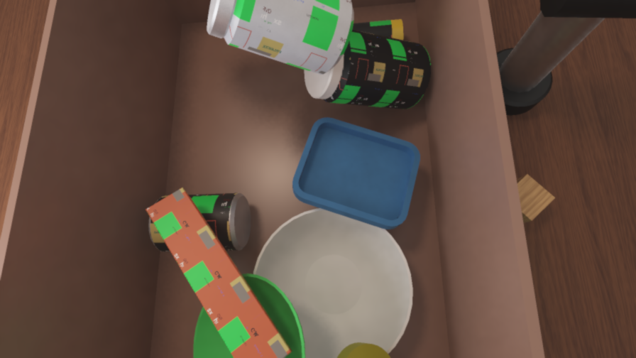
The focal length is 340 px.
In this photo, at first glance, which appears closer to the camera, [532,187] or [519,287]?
[519,287]

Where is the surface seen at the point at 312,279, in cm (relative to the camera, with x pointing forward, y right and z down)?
(44.3, -0.7, 13.2)

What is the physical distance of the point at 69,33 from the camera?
0.339 m

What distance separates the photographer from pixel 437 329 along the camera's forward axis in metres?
0.416

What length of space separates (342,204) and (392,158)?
3.44 inches

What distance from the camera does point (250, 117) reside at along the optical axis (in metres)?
0.514

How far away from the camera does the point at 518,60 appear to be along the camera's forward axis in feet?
1.311

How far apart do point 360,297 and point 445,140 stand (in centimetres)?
22.0

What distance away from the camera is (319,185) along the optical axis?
1.321ft

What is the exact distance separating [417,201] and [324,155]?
146mm

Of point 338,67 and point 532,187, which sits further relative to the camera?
point 532,187

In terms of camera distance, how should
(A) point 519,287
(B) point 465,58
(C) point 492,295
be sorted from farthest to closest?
1. (B) point 465,58
2. (C) point 492,295
3. (A) point 519,287

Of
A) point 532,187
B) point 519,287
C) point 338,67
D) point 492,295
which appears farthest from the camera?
point 532,187

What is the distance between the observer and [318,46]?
12.36 inches

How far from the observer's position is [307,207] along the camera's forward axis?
47.1 cm

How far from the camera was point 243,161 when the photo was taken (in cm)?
49.8

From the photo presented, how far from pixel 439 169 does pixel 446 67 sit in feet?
0.396

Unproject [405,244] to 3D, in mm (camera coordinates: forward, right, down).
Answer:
(444, 116, 87)

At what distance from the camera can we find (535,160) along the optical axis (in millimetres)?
454

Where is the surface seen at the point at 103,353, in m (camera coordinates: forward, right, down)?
(0.366, -0.234, 0.190)

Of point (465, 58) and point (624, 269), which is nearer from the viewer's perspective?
point (465, 58)

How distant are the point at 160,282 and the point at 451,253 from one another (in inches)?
15.20

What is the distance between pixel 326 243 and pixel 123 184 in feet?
0.865
